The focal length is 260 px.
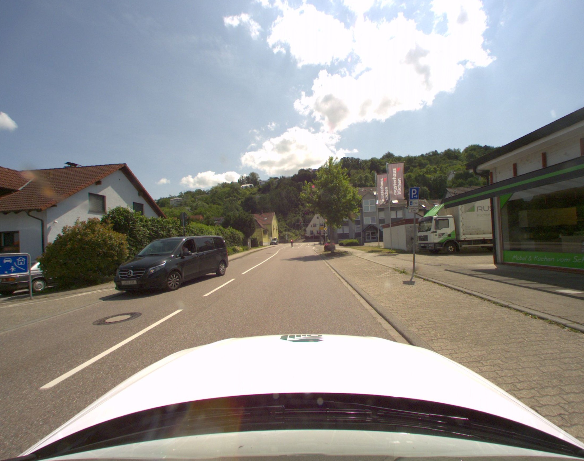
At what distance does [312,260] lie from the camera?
17.7 meters

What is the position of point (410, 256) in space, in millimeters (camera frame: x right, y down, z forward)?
(7093, 1561, 15135)

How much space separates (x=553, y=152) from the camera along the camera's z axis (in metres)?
7.99

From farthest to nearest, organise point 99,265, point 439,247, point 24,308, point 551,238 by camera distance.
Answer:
1. point 439,247
2. point 99,265
3. point 551,238
4. point 24,308

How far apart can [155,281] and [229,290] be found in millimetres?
2524

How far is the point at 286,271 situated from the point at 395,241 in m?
13.2

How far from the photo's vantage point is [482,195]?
828 centimetres

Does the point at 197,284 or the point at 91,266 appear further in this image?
the point at 91,266

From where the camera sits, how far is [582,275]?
6.94 m

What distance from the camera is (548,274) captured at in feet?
23.7

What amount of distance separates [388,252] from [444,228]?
440 cm

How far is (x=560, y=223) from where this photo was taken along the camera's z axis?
31.5 ft

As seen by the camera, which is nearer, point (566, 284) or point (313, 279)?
point (566, 284)

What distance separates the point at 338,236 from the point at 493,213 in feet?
147

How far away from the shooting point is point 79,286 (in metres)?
11.0

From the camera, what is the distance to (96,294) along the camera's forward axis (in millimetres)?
8861

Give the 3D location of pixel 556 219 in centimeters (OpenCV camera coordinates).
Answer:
(1018, -40, 962)

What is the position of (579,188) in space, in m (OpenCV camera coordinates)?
(9.27, -1.34, 8.08)

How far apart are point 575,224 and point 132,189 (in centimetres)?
2782

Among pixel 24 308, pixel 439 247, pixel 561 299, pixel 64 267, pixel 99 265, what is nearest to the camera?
pixel 561 299

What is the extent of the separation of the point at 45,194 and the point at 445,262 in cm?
2333

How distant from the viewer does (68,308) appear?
271 inches

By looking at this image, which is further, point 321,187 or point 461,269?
point 321,187
